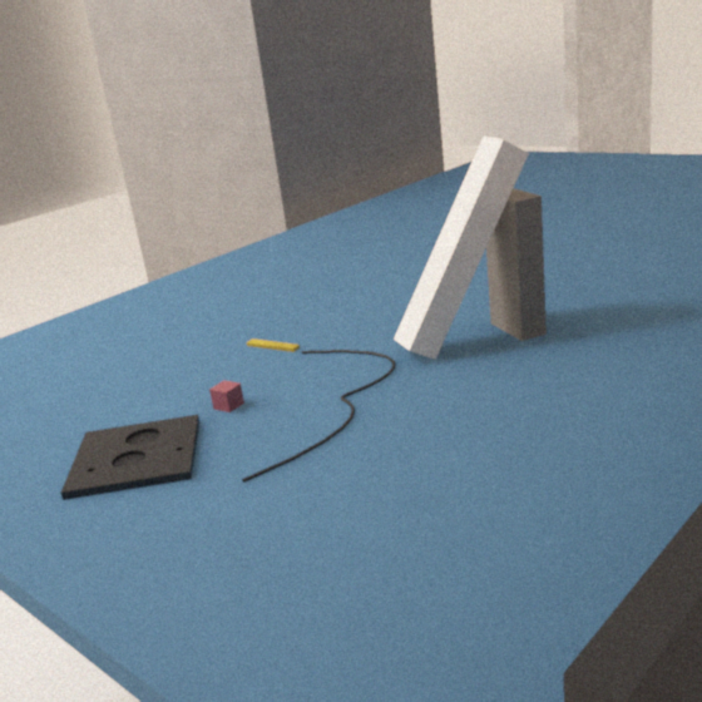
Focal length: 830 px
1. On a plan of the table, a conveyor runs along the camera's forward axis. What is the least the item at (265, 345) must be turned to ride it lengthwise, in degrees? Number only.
55
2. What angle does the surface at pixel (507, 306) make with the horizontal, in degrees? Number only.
90
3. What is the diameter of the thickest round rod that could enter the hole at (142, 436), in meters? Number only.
0.035
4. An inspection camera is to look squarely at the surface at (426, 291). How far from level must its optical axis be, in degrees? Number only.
32
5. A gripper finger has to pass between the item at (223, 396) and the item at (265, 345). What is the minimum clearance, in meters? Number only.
0.134
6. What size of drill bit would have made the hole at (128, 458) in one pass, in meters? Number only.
0.033
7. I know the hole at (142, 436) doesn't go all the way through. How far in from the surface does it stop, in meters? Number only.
0.005
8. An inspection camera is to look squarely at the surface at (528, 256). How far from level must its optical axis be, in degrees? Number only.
0
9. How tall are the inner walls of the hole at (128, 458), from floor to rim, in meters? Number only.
0.004
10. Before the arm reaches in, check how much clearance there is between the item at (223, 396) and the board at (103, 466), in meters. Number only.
0.027
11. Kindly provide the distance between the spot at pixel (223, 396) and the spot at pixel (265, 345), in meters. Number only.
0.173
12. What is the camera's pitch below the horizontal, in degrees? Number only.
23
